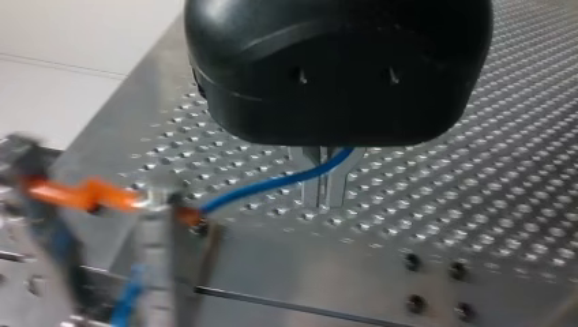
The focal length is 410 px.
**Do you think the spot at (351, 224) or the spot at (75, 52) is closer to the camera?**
The spot at (351, 224)

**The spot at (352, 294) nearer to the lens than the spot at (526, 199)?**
Yep

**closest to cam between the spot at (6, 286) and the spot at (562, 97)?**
The spot at (6, 286)

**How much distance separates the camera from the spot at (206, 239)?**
0.261 meters

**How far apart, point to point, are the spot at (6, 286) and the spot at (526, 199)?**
0.365 meters

